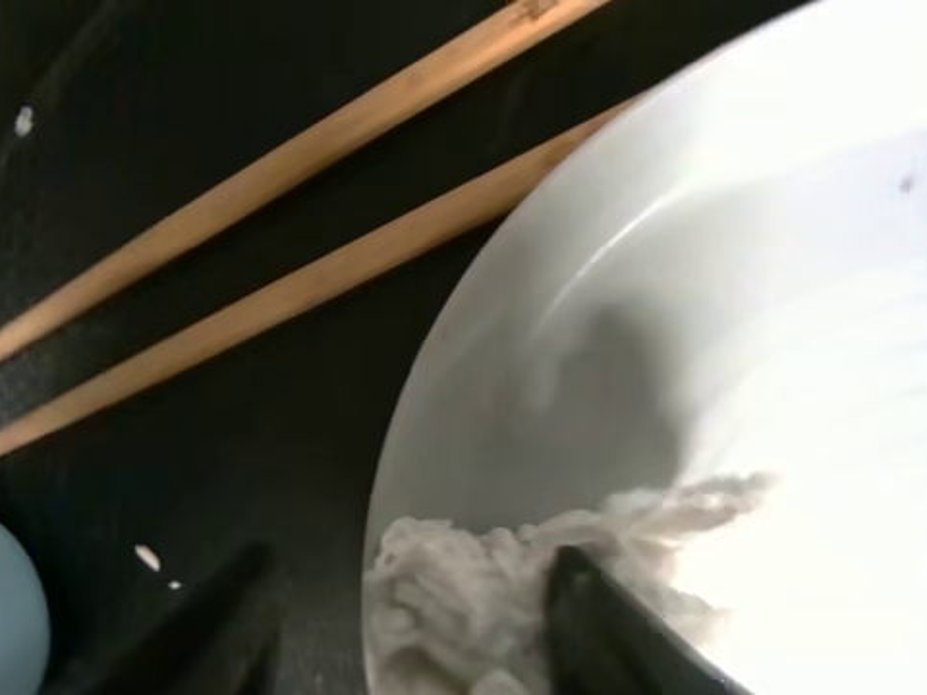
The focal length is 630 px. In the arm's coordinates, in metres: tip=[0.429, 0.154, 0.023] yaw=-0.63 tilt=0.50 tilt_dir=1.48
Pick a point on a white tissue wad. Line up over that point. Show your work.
White tissue wad: at (464, 582)
Spot straight below the gripper: (408, 575)
Offset right in the image ≈ 0.009 m
Offset up in the image ≈ 0.001 m
Image right, in the arm's axes = (cos(yaw), sin(yaw)) = (cos(-0.63), sin(-0.63)) = (0.808, -0.589)
Image up, in the arm's axes = (-sin(yaw), cos(yaw)) = (0.589, 0.808)
Move = offset right × image right + offset up × image up = 0.009 × (0.808, -0.589) + 0.001 × (0.589, 0.808) = (0.008, -0.004) m
Goal = tip + move = (0.429, 0.154) + (0.008, -0.004) = (0.437, 0.150) m
Length of the move = √(0.008² + (-0.004)²) = 0.009 m
Already lined up (within 0.02 m)? 0.009 < 0.02, so yes
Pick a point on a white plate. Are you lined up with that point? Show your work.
White plate: at (802, 348)
Spot straight below the gripper: (408, 575)
Offset right in the image ≈ 0.058 m
Offset up in the image ≈ 0.035 m
Image right, in the arm's axes = (cos(yaw), sin(yaw)) = (cos(-0.63), sin(-0.63)) = (0.808, -0.589)
Image up, in the arm's axes = (-sin(yaw), cos(yaw)) = (0.589, 0.808)
Move = offset right × image right + offset up × image up = 0.058 × (0.808, -0.589) + 0.035 × (0.589, 0.808) = (0.067, -0.006) m
Goal = tip + move = (0.429, 0.154) + (0.067, -0.006) = (0.496, 0.148) m
Length of the move = √(0.067² + (-0.006)²) = 0.067 m
Lined up (within 0.02 m)? 0.067 ≥ 0.02, so no
